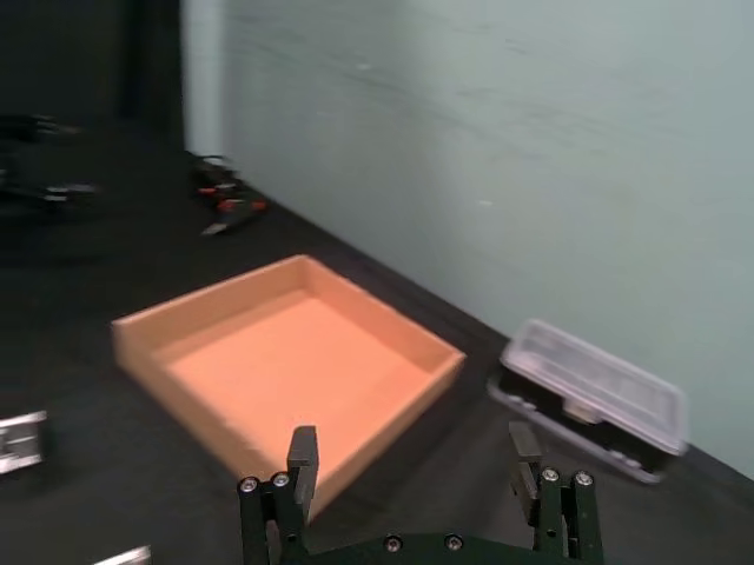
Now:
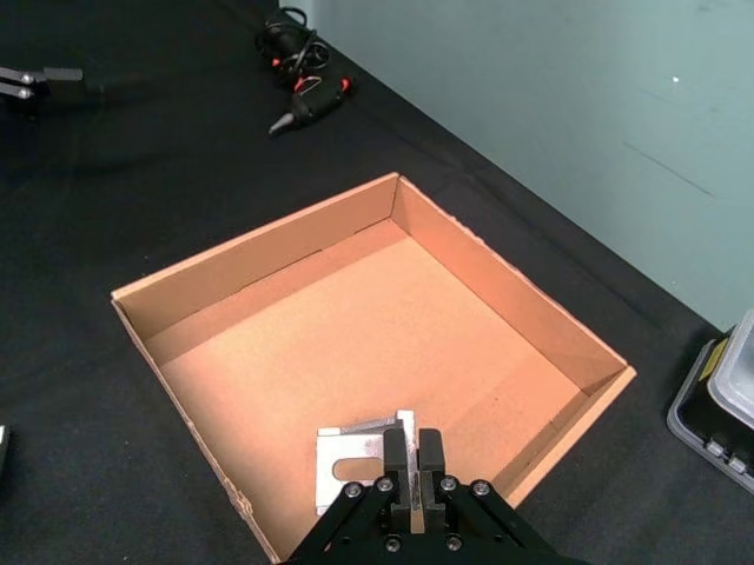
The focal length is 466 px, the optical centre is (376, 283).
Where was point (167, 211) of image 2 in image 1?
[137, 285]
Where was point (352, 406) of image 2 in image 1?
[288, 392]
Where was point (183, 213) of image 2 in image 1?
[149, 286]
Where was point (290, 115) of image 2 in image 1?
[221, 225]
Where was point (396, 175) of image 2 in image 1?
[303, 257]
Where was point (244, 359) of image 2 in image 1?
[210, 369]
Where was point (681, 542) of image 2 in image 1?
[500, 451]
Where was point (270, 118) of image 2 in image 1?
[201, 226]
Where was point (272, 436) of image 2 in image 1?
[236, 410]
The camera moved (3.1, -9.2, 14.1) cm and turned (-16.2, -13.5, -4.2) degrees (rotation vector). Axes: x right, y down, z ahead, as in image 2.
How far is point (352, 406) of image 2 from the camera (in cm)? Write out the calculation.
Match in image 1: (288, 392)
Lens distortion: small
With the camera's turn undone = (288, 392) rotated by (16.2, 13.5, 4.2) degrees = (398, 255)
Shift in y = 255 - 406 = -151 px
Pixels from centre = 255 - 283 = -28 px
Depth = (focal length * move down - pixels from centre * move ahead) / shift = (466 * (-9.2) - (-28) * 14.1) / (-151) = (-4287.2 - (-394.8)) / (-151) = -3892.4 / (-151) = 25.8 cm
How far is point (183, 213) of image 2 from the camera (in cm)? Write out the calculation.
Match in image 1: (149, 286)
Lens distortion: small
With the camera's turn undone = (149, 286) rotated by (16.2, 13.5, 4.2) degrees = (272, 143)
Shift in x = 272 - 183 = 89 px
Pixels from centre = 272 - 376 = -104 px
Depth = (focal length * move right - pixels from centre * move ahead) / shift = (466 * 3.1 - (-104) * 14.1) / 89 = (1444.6 - (-1466.4)) / 89 = 2911 / 89 = 32.7 cm
